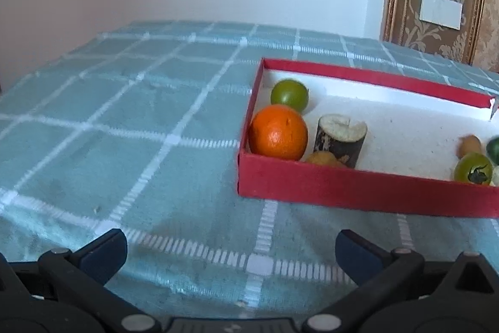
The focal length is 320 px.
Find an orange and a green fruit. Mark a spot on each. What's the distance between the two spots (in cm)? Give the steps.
Orange: at (279, 133), depth ≈ 19.9 cm
Green fruit: at (291, 93), depth ≈ 27.3 cm
Gap across the image ≈ 4.6 cm
Depth gap = 27.3 − 19.9 = 7.4 cm
Straight-line distance = √(gap across the image² + depth gap²) = √(4.6² + 7.4²) = 8.7 cm
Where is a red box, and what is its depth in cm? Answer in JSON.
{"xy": [262, 178], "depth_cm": 18.8}
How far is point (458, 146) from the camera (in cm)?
26.0
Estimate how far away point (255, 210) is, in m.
0.192
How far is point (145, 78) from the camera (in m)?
0.364
